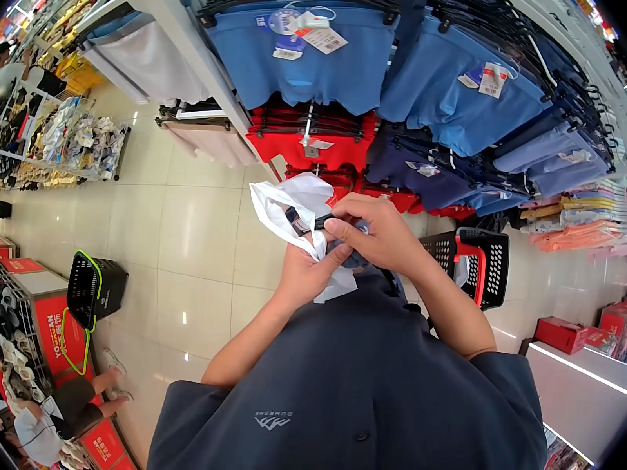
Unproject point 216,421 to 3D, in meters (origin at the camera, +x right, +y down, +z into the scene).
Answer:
(-0.101, 0.200, 0.184)

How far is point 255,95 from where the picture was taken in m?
0.446

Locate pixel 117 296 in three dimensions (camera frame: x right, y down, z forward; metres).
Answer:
(-1.456, 0.465, 1.313)

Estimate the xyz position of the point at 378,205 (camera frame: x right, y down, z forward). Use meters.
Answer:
(0.077, -0.035, 0.276)

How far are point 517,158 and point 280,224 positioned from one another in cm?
68.6

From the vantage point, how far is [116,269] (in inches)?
48.34

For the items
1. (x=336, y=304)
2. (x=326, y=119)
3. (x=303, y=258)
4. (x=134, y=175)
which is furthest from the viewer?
(x=134, y=175)

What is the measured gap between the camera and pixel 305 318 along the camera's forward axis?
0.353m

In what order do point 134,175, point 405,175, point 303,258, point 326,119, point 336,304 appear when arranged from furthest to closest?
point 134,175, point 405,175, point 326,119, point 336,304, point 303,258

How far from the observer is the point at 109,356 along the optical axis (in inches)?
51.06

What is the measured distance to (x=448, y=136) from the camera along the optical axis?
0.498 metres

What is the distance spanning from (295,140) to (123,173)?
5.455 ft

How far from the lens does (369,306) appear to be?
1.168 feet

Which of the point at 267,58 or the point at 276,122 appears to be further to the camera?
the point at 276,122

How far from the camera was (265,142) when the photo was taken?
64.5cm

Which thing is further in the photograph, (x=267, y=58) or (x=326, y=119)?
(x=326, y=119)

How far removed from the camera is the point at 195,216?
1411 mm

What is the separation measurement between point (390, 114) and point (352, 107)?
4.32 inches

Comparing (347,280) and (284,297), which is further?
(347,280)

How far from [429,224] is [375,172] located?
30.38 inches

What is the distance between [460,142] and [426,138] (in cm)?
10.7

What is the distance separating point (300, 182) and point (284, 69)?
235 mm

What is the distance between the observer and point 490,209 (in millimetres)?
869
